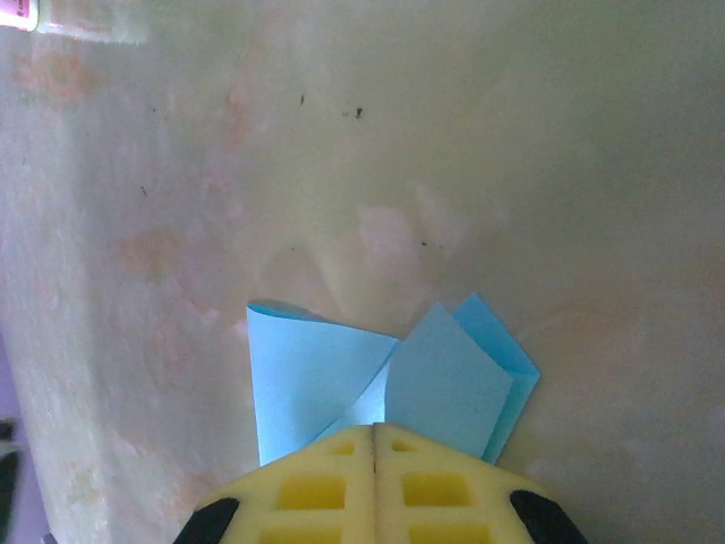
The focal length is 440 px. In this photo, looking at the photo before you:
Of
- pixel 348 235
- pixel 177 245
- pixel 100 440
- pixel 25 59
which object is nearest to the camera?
pixel 348 235

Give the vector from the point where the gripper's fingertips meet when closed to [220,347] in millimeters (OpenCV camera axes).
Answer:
(-48, -13, 46)

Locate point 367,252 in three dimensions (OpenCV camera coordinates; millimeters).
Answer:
(0, -4, 89)

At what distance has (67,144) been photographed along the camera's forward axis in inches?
8.26

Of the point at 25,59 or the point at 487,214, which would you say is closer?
the point at 487,214

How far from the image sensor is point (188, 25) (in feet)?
0.390

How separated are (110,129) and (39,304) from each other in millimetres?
225

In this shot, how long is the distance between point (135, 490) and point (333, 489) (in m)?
0.218

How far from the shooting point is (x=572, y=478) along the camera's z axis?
6.8 centimetres

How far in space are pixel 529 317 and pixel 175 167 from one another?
0.387 feet

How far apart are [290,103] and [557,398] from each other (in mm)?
78

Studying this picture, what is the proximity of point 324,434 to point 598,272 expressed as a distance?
7.3 cm

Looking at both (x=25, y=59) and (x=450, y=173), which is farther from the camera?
(x=25, y=59)

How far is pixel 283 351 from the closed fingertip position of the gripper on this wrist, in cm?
3.3

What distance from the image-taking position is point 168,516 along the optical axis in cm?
20.5

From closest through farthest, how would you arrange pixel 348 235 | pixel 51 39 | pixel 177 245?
pixel 348 235 → pixel 177 245 → pixel 51 39

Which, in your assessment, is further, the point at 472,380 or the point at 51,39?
the point at 51,39

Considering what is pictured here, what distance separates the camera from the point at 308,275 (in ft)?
0.337

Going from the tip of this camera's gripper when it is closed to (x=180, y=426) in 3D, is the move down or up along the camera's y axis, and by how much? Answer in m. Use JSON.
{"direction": "down", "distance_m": 0.025}

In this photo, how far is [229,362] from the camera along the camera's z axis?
136 millimetres

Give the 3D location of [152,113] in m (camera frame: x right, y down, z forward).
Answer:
(-0.070, -0.052, 0.143)

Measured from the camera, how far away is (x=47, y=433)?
0.404m

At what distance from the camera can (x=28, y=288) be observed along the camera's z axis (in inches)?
13.39

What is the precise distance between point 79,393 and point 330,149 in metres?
0.282

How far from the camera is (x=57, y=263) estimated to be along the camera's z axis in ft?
0.868

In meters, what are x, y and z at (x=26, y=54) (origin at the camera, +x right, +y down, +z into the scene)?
(-0.178, -0.115, 0.230)

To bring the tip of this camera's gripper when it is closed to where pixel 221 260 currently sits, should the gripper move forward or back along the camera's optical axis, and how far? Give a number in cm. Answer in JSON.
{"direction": "forward", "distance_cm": 3.6}
